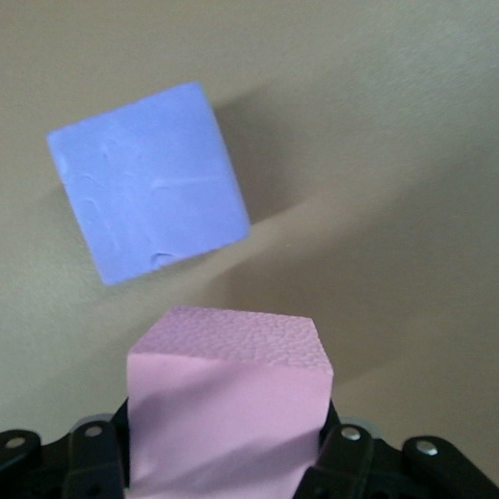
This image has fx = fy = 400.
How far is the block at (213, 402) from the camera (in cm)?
11.2
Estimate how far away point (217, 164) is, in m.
0.14
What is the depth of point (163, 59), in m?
0.19
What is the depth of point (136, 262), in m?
0.15
